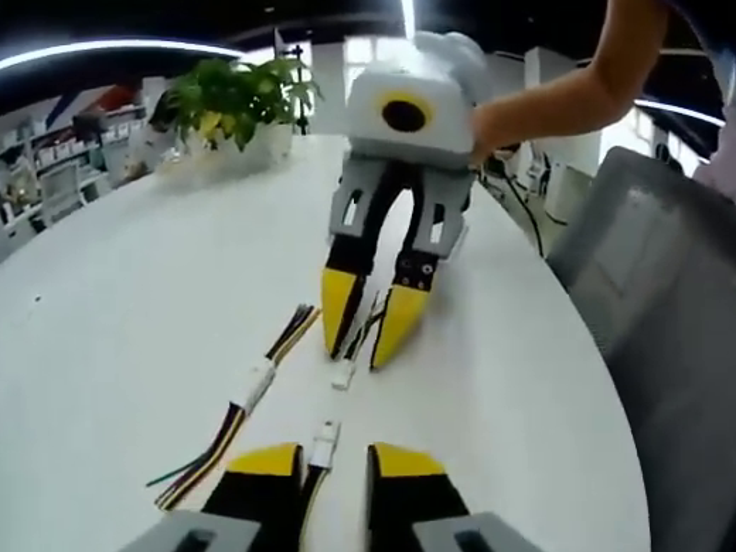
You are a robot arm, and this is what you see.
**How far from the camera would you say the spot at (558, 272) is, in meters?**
0.293 m.

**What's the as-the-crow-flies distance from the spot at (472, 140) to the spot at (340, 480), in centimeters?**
18.5 cm.

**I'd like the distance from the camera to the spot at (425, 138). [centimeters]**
15.1 cm.

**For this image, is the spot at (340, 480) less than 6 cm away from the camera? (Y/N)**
N.

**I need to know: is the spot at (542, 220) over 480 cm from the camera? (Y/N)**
N.

